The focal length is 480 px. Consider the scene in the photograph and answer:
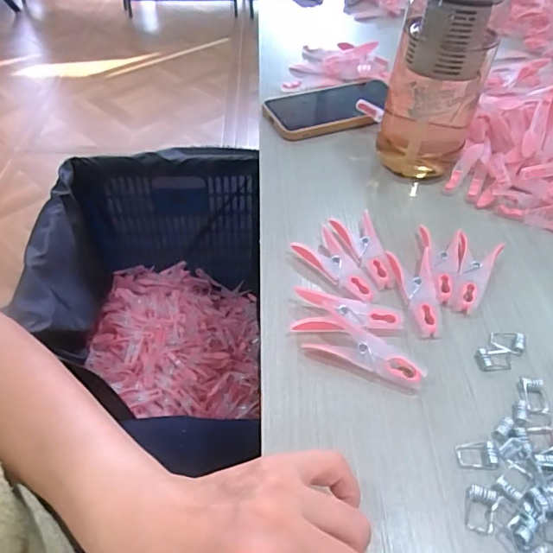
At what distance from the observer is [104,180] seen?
1084 mm

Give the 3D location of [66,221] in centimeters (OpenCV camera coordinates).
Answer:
(-40.9, -10.7, 94.0)

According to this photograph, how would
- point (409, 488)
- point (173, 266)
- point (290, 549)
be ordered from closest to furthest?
point (290, 549)
point (409, 488)
point (173, 266)

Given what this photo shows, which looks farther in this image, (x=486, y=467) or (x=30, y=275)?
(x=30, y=275)

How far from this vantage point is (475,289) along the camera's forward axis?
1.181ft

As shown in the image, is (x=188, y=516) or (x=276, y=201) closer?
(x=188, y=516)

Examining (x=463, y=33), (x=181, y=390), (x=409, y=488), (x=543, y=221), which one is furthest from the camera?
(x=181, y=390)

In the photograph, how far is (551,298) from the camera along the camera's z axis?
36.6 centimetres

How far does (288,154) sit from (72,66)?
208.3 cm

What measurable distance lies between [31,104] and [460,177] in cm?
203.1

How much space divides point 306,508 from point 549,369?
20.5 cm

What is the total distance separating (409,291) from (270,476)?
0.612 ft

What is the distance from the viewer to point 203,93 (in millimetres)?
1944

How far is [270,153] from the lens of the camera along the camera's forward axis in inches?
19.78

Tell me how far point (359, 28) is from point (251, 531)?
29.04 inches

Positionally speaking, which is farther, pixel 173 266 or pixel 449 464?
pixel 173 266

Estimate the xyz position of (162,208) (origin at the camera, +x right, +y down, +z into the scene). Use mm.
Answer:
(-271, -162, 1153)

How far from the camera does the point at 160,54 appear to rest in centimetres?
214.8

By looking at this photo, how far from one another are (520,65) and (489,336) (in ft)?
1.40

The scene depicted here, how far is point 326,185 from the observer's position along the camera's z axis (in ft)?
1.50

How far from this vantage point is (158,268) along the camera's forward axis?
126.0 centimetres

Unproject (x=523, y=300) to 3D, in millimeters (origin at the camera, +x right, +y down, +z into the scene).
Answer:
(185, 18, 364)

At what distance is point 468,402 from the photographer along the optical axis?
31.0 centimetres
